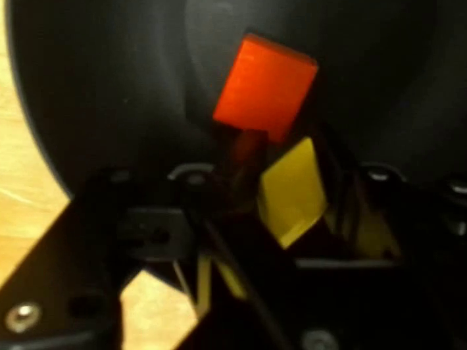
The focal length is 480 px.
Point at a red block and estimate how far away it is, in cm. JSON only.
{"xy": [272, 71], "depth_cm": 17.1}
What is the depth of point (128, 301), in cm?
10.0
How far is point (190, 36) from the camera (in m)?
0.184
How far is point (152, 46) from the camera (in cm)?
17.5
